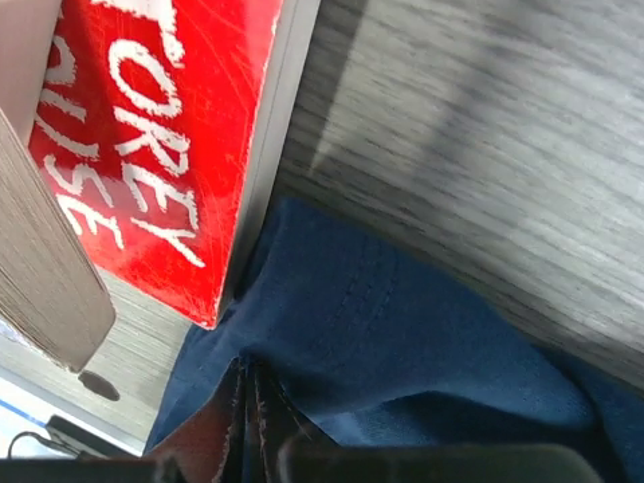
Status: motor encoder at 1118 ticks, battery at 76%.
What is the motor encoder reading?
The motor encoder reads 1118 ticks.
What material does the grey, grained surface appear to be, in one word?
Wood
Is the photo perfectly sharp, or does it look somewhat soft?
It looks somewhat soft, especially in the dark area along the bottom edge.
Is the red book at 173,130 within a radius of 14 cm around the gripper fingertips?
yes
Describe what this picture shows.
A red book with white hand-drawn style lettering stands next to another book and a dark blue cloth on a grey wood-grain surface, with dark gripper parts at the bottom.
